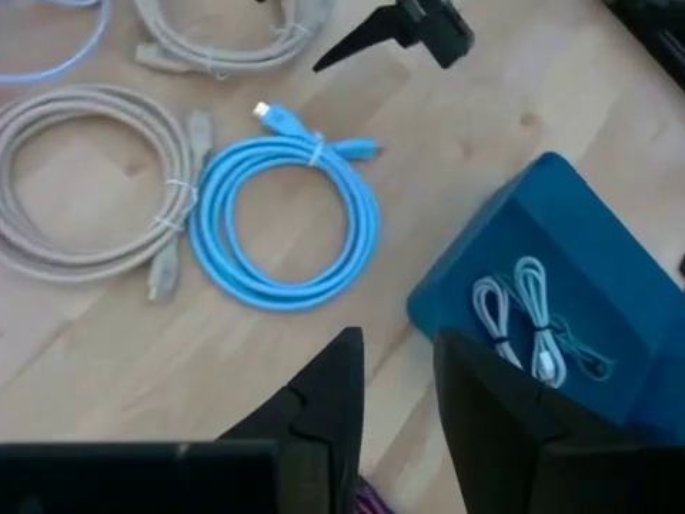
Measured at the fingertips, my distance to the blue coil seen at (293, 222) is 11.1 inches.
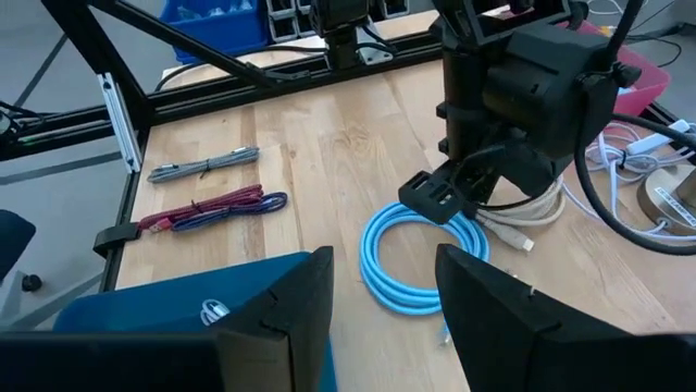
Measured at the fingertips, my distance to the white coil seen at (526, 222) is 13.7 inches.
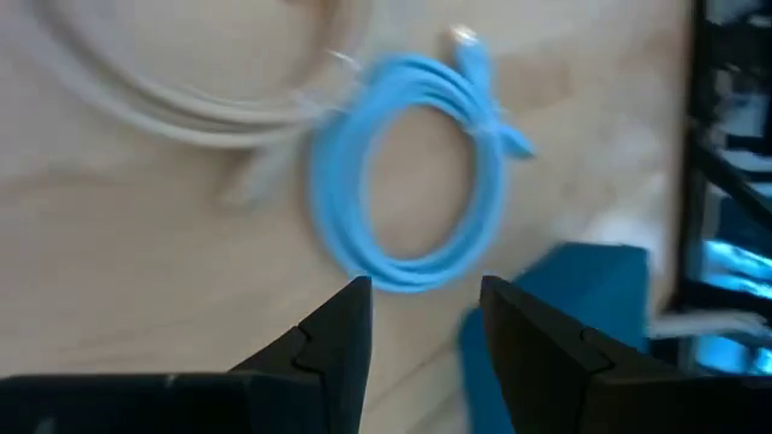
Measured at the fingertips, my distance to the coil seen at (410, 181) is 6.0 inches.
